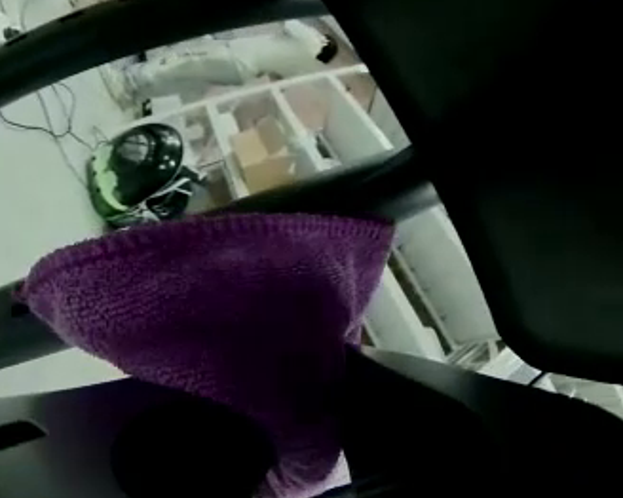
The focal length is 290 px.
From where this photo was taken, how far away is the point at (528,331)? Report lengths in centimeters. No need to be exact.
14 centimeters

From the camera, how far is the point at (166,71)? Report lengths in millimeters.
1531 millimeters

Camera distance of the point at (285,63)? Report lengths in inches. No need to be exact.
74 inches

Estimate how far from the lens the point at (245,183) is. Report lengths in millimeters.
1368 millimeters

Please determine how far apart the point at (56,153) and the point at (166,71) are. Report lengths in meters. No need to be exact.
1.15 meters

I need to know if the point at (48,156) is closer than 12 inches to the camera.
no

